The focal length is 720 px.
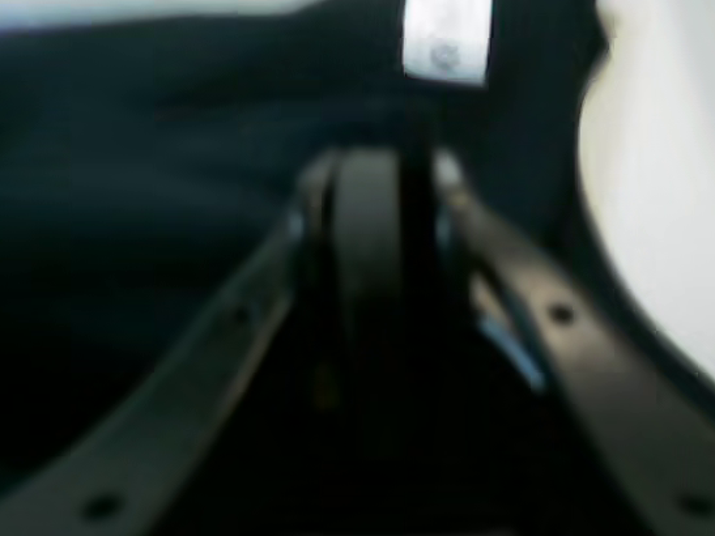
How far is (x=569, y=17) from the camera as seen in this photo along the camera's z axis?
0.282m

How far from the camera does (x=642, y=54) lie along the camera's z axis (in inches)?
10.81

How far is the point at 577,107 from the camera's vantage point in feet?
0.867

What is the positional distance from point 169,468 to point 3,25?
0.877 feet

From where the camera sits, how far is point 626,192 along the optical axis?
0.251m

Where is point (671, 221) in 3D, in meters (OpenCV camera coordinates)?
(0.111, -0.016, 0.246)

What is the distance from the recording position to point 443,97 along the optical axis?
0.264 m

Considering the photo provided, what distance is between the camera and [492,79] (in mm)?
272

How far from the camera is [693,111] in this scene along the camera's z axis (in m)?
0.263

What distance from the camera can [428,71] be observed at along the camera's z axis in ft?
0.889

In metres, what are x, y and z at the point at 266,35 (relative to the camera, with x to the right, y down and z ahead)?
(-0.033, -0.084, 0.261)

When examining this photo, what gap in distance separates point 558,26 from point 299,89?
0.110m

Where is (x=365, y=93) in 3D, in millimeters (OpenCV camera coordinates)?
(3, -62, 254)

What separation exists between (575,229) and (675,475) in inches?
7.78

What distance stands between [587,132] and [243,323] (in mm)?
210

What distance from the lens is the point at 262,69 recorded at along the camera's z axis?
25.5 centimetres
